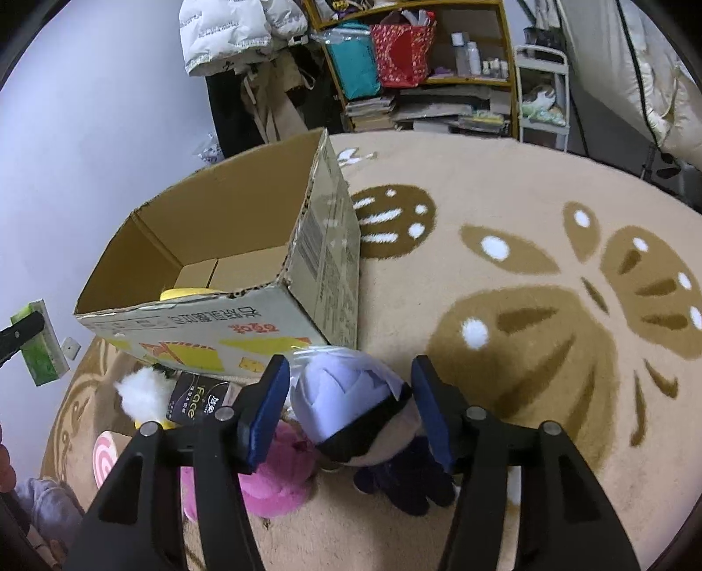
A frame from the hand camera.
camera distance the surface at (162, 99) minus the surface at (363, 462) ... 0.65 m.
measured distance the surface at (450, 379) to the surface at (162, 99) ... 1.39 m.
proximity winner the surface at (328, 492) vs the surface at (275, 261) ... The surface at (328, 492).
the surface at (275, 261) to the surface at (363, 462) straight line ... 0.21 m.
